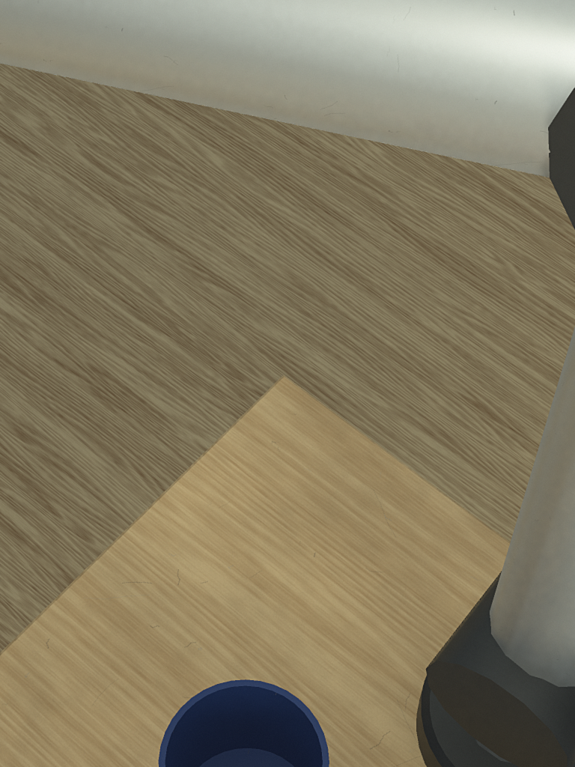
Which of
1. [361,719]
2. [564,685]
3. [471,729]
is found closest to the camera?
[564,685]

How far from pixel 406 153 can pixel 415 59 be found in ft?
5.850

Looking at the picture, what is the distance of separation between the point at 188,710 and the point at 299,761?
0.297ft

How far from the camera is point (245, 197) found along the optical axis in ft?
6.838

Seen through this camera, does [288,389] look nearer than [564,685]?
No

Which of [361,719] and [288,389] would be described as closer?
[361,719]

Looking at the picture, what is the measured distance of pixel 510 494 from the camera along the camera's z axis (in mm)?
1846

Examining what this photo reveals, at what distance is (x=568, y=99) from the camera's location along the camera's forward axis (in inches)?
13.83

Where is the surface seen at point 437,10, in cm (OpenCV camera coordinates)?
(3.7, -9.1, 36.5)

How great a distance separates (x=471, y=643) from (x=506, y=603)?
45 mm

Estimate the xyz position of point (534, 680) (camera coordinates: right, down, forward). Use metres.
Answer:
(0.105, 0.126, 0.630)

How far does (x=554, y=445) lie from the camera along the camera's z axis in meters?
0.501

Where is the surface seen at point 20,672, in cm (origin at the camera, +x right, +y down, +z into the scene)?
(-14.1, 15.3, 78.5)

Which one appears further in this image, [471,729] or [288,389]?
[288,389]

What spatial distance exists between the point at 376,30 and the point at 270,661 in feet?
1.582

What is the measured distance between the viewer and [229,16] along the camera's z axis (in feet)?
1.259

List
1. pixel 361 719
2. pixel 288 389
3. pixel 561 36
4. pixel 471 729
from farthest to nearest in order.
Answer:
pixel 288 389 > pixel 361 719 > pixel 471 729 > pixel 561 36

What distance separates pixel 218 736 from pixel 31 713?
106 mm

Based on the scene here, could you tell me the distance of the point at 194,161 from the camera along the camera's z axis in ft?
6.945

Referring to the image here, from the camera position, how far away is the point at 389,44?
0.370m

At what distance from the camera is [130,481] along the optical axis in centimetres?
184.9

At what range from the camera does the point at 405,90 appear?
0.373 metres
